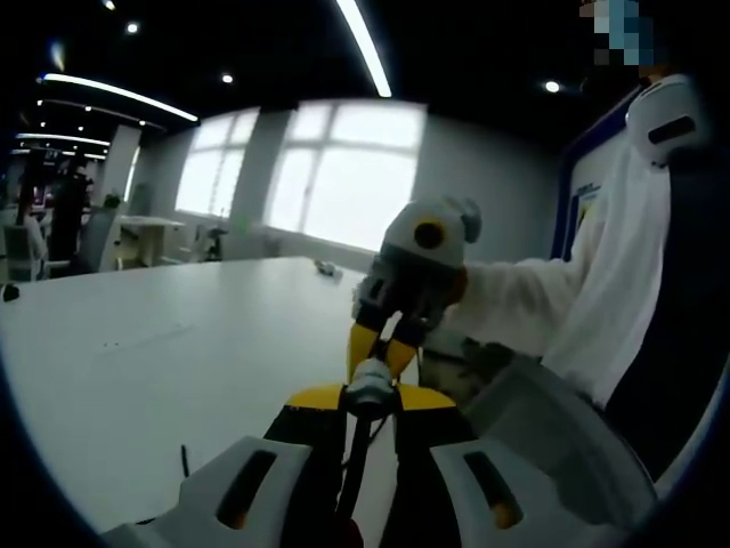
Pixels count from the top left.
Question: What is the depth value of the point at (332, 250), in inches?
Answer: 100.8 in

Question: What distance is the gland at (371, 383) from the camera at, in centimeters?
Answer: 10.2 cm

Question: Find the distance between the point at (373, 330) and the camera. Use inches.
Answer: 7.6 in

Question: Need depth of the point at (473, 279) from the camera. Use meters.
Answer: 0.286 m

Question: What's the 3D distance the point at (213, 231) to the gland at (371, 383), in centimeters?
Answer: 308.9 cm

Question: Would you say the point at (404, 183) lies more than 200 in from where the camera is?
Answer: nope

